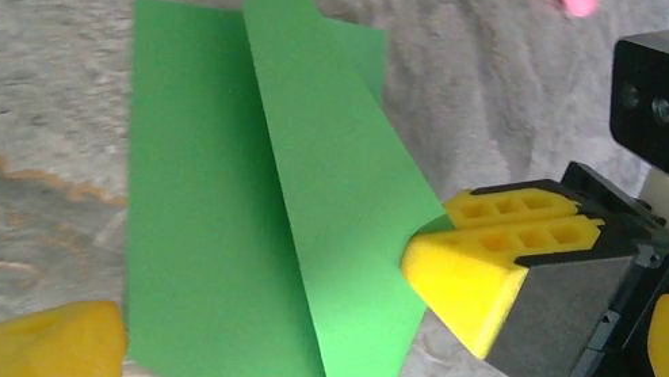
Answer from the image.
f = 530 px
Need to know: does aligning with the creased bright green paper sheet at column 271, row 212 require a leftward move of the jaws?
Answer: yes
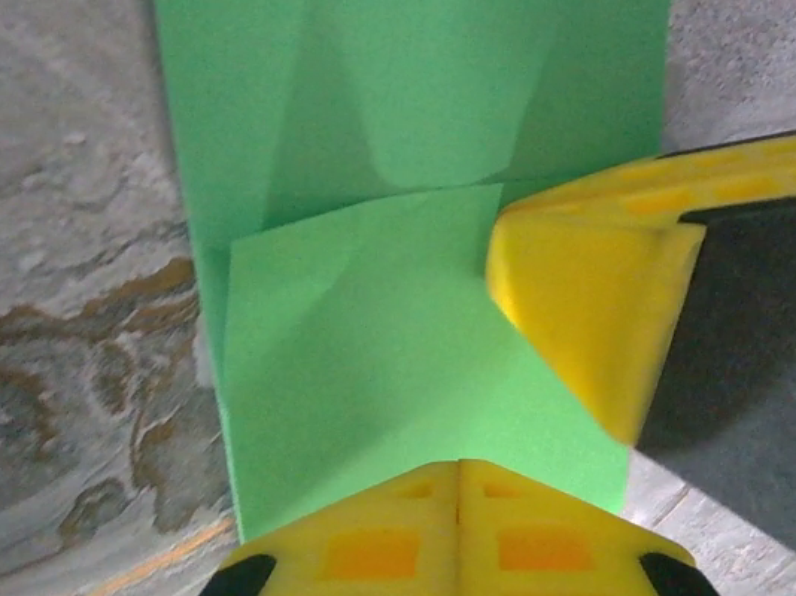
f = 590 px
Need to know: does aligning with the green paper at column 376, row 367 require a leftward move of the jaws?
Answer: yes
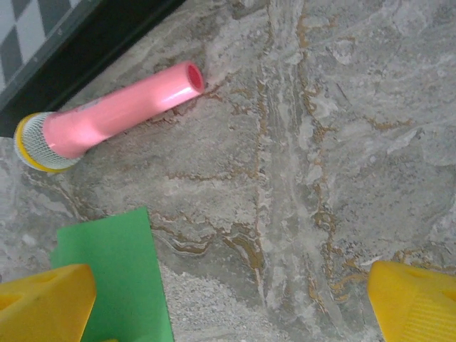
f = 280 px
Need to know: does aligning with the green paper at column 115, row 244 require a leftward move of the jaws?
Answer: yes
